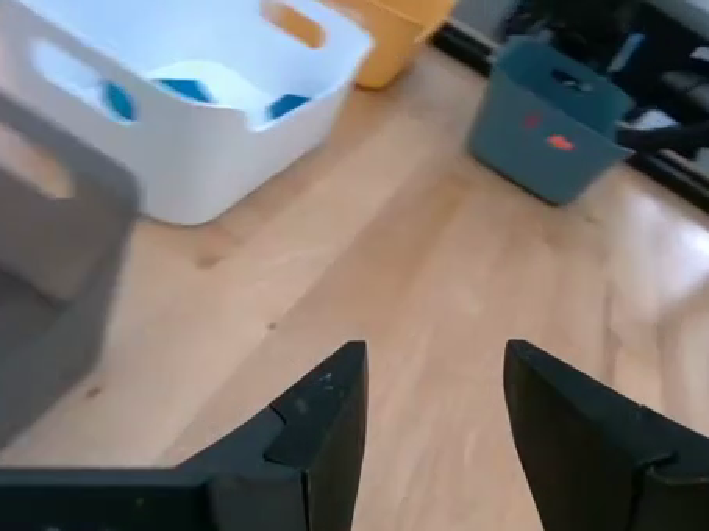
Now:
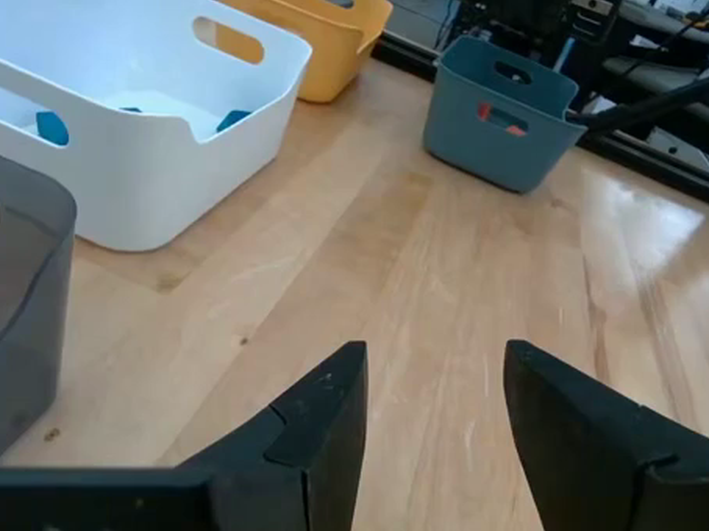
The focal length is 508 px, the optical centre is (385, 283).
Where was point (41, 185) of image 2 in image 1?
[112, 171]
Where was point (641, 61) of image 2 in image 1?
[703, 79]
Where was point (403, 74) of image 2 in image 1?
[458, 64]
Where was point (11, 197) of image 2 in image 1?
[84, 178]
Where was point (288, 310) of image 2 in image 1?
[316, 299]
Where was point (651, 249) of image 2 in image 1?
[678, 278]
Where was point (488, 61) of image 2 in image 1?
[544, 67]
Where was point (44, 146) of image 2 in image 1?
[112, 122]
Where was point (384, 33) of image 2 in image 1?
[445, 22]
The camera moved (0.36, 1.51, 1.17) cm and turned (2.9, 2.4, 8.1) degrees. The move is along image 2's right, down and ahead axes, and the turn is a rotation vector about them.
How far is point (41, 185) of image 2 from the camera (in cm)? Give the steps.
Match in image 1: (112, 171)
Lens distortion: small
Without the rotation = (112, 171) rotated by (-2.9, -2.4, -8.1) degrees = (75, 237)
Disparity in y = 237 - 185 = 52 px
Pixels from centre = 237 - 283 = -46 px
Depth = (focal length * move down - pixels from centre * move ahead) / disparity = (508 * 1.51 - (-46) * 1.17) / 52 = (767.08 - (-53.82)) / 52 = 820.9 / 52 = 15.8 cm
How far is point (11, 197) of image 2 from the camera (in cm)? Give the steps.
Match in image 1: (84, 178)
Lens distortion: small
Without the rotation = (84, 178) rotated by (-2.9, -2.4, -8.1) degrees = (46, 248)
Disparity in y = 248 - 197 = 51 px
Pixels from centre = 248 - 283 = -35 px
Depth = (focal length * move down - pixels from centre * move ahead) / disparity = (508 * 1.51 - (-35) * 1.17) / 51 = (767.08 - (-40.95)) / 51 = 808.03 / 51 = 15.8 cm
